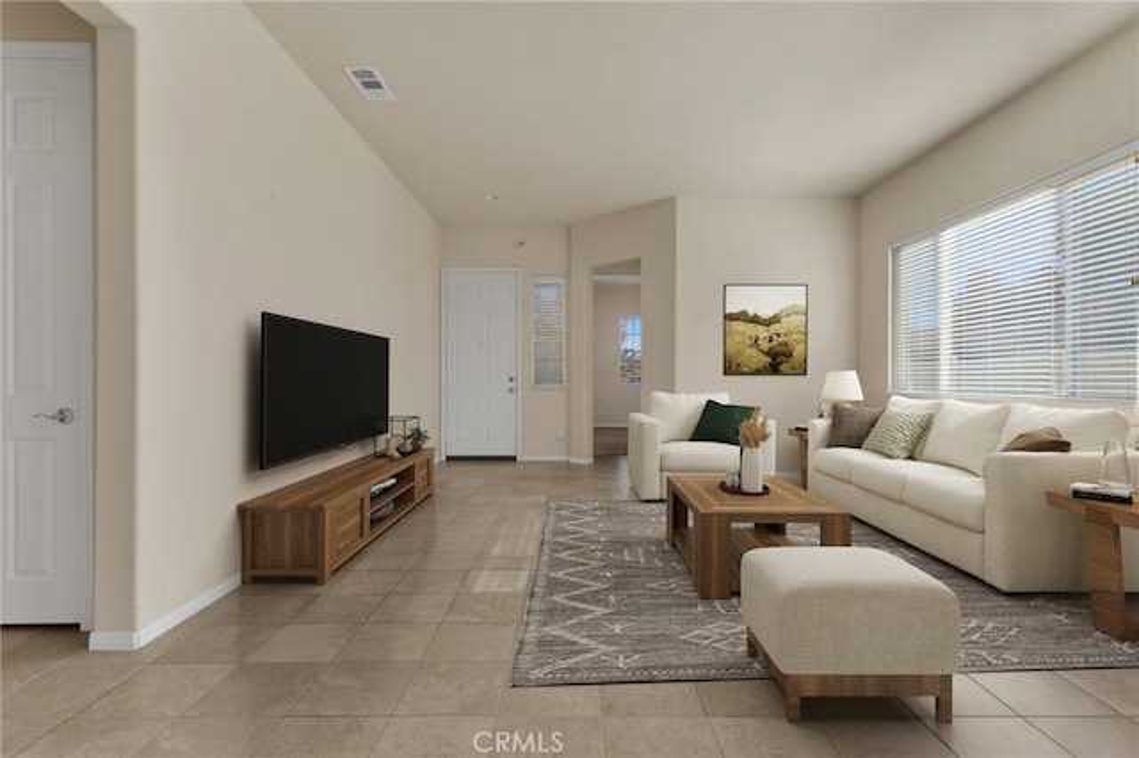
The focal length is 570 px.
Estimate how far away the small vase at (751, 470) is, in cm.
298.8
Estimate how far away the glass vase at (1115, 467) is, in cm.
237.9
